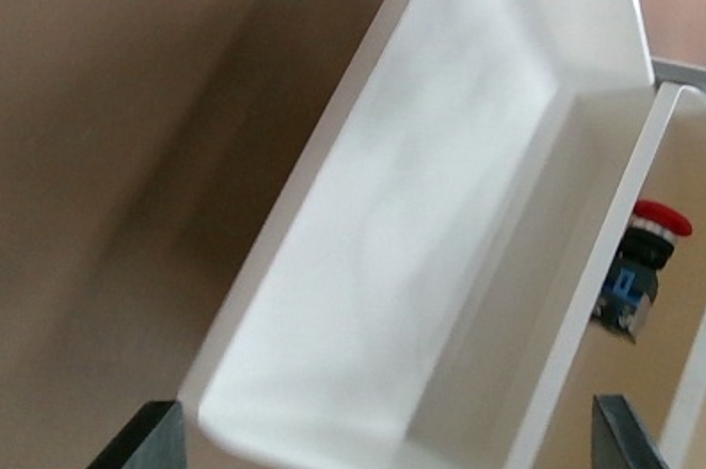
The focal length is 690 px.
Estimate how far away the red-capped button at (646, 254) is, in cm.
39.4
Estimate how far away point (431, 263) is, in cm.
37.5
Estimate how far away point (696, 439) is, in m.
0.348
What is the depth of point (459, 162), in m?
0.379
